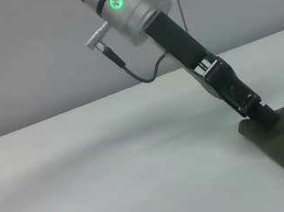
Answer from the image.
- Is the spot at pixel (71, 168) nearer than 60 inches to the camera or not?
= yes
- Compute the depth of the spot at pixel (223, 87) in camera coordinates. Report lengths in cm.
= 51.5
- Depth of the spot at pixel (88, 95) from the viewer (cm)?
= 86.3
